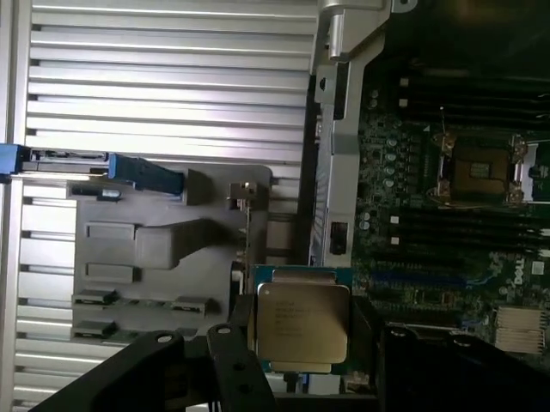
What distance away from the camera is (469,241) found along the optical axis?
0.34m

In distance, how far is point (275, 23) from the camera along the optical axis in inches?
14.43

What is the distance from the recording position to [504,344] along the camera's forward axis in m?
0.34

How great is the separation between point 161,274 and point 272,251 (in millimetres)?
125

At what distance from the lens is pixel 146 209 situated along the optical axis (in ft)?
1.23

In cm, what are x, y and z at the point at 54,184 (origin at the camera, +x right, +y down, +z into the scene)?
(-25.4, -3.0, 38.8)

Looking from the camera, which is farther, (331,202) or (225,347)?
(331,202)

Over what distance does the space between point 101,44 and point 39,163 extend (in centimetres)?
22.3

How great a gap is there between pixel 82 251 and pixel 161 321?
0.12 meters

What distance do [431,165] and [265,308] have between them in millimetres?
278

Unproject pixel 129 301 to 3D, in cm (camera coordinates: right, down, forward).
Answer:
(-16.0, 10.1, 37.0)

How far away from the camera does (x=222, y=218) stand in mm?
368

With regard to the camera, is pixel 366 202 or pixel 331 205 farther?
pixel 366 202

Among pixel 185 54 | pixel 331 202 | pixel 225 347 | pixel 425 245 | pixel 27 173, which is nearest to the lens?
pixel 225 347

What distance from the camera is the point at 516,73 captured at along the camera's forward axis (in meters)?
0.33

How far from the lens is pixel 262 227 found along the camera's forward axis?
37.0 cm

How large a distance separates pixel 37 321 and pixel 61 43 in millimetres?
324

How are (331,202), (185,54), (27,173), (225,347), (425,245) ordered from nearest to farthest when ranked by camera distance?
1. (225,347)
2. (331,202)
3. (27,173)
4. (425,245)
5. (185,54)

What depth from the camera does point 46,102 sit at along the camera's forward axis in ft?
1.27

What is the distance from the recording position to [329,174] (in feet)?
0.67

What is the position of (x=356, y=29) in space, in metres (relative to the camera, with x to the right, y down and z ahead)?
(0.049, -0.109, 0.202)

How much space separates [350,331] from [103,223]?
1.049ft

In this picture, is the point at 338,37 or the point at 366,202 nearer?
the point at 338,37
